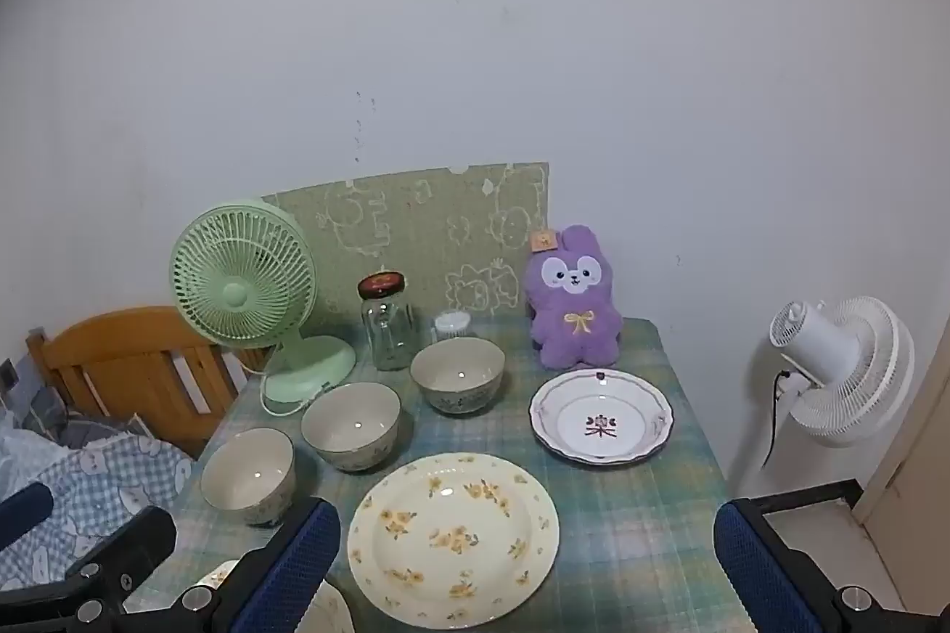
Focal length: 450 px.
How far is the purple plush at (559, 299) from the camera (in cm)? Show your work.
Actual size: about 12.2 cm
Edge pixels: (530, 304), (611, 292)
Size in pixels = sqrt((611 - 530)^2 + (304 - 292)^2) = 82 px
Depth = focal length * actual size / size in pixels = 450 * 12.2 / 82 = 67.0 cm
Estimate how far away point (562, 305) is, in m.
0.64
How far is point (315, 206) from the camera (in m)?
0.65
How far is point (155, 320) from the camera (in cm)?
70.0
